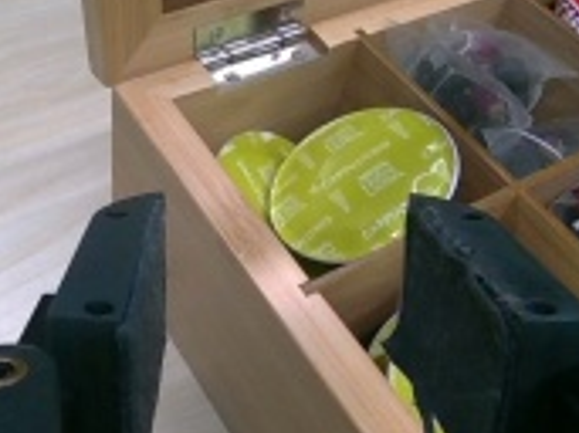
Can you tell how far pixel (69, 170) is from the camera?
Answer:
27.1 centimetres
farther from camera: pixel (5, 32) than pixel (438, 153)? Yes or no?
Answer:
yes
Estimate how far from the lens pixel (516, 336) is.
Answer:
7.6 centimetres
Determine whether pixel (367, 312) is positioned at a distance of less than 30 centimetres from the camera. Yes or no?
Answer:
yes
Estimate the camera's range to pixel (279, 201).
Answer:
21.2 centimetres
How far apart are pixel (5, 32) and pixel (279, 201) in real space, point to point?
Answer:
17.6 centimetres
